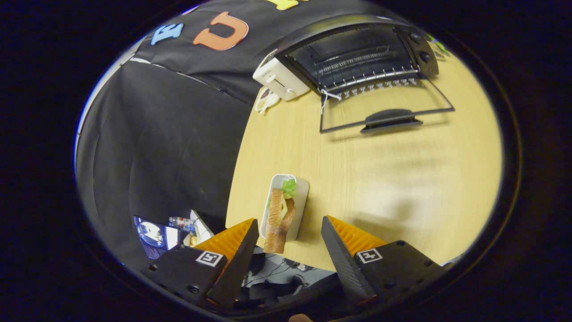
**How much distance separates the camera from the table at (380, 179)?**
7.8in

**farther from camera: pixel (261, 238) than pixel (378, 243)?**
yep

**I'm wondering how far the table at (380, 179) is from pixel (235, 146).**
34.7in

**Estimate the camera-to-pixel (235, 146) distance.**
35.6in

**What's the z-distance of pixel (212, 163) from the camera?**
32.6in

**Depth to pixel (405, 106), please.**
7.4in

